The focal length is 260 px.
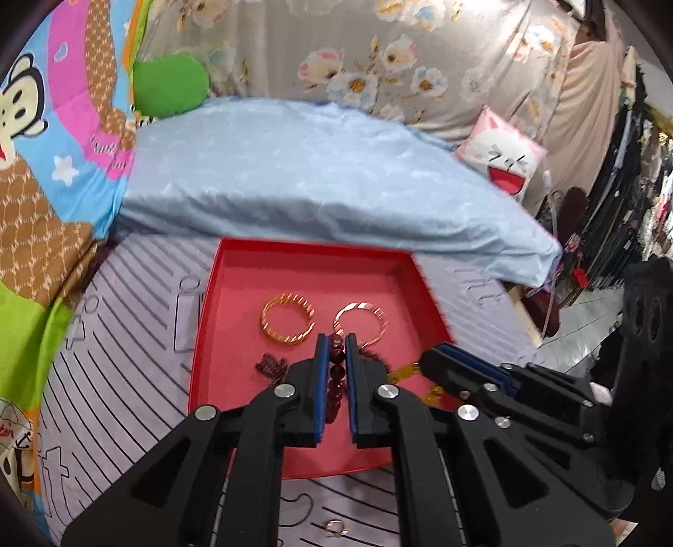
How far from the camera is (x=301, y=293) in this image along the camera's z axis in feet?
1.00

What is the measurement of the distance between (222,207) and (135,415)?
0.32 metres

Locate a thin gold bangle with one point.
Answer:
(361,322)

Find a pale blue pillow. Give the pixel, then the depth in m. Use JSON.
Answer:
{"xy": [316, 177], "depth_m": 0.467}

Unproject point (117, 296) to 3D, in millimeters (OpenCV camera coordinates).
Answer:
(-266, 28, 230)

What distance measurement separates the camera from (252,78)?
79.7cm

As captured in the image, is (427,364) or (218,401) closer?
(427,364)

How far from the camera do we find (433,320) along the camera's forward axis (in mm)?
276

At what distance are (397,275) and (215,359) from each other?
256 millimetres

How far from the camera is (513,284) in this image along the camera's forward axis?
59.1 cm

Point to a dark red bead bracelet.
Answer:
(337, 373)

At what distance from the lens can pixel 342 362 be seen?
0.379 ft

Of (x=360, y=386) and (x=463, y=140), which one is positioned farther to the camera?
(x=463, y=140)

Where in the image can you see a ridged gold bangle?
[289,320]

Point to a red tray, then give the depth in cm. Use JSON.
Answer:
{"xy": [236, 295], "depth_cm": 28.0}

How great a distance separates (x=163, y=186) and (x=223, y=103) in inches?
27.17

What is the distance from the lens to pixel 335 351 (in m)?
0.12

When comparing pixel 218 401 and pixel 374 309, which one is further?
pixel 374 309

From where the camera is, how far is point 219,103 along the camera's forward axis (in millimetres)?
768

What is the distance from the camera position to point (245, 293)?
0.28 m

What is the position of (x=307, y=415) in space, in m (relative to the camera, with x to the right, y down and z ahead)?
(-0.009, 0.044, 0.072)

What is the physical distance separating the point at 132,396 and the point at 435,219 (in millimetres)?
552
